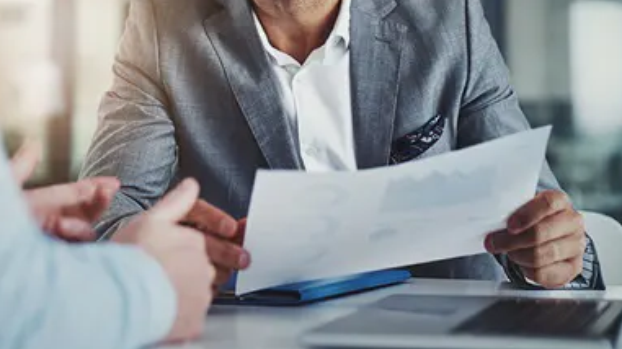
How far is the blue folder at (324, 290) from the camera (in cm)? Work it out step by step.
Opposite edges: (217, 303), (410, 276)
Physical size ~ 24.2 cm
Size in the image = sqrt((410 - 217)**2 + (303 - 276)**2) = 195 px
Focal length ~ 1120 px
Depth = focal length * physical size / size in the image = 1120 * 24.2 / 195 = 139.0 cm
